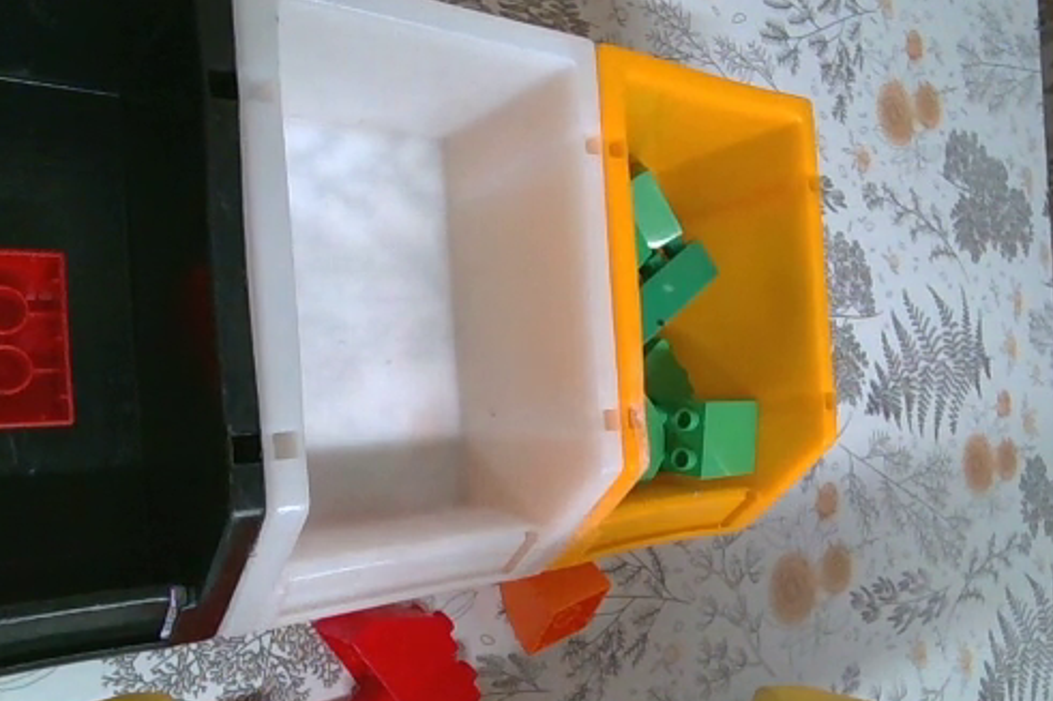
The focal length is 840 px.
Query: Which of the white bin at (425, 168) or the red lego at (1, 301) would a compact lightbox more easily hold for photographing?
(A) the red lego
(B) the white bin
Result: (A)
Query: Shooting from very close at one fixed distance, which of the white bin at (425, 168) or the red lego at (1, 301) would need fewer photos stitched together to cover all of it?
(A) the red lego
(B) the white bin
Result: (A)
